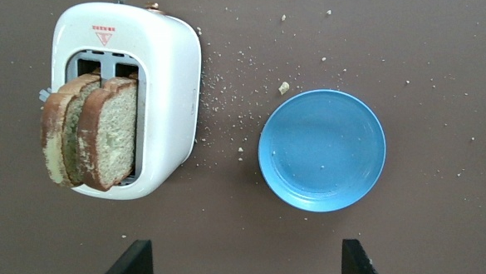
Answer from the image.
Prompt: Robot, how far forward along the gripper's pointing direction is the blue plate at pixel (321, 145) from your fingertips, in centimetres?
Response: 35.3

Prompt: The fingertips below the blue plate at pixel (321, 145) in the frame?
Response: yes

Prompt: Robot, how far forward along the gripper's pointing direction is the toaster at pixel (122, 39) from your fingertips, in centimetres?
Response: 18.2

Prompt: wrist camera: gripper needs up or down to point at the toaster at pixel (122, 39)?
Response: up

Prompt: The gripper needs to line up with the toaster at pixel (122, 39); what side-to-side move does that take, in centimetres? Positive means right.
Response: -14.2

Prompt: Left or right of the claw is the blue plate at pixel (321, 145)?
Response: right

